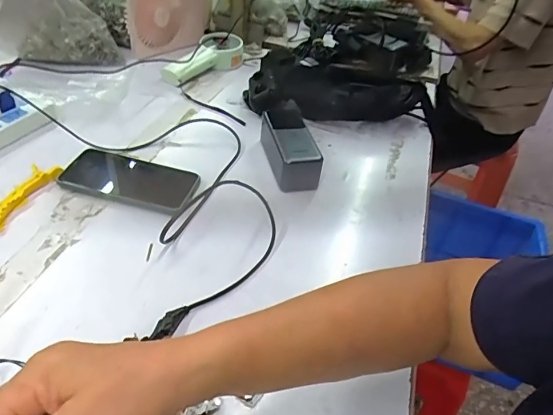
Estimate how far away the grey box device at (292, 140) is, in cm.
58.5
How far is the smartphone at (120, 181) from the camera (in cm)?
53.4
